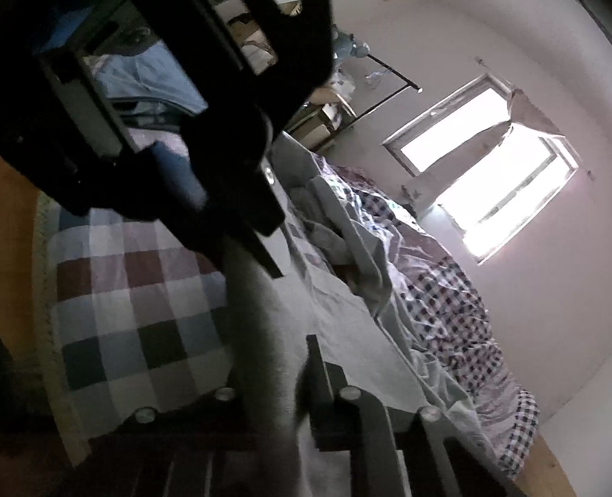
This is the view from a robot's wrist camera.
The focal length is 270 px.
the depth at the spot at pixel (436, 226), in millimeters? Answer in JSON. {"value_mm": 1406}
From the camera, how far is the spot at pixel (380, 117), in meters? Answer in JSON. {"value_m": 1.602}
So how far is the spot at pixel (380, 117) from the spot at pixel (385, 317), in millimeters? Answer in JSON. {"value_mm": 1609}
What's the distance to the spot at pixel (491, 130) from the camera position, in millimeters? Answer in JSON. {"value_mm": 1241}
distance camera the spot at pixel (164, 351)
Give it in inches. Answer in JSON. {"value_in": 4.9}
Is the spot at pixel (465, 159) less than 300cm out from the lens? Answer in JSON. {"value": true}
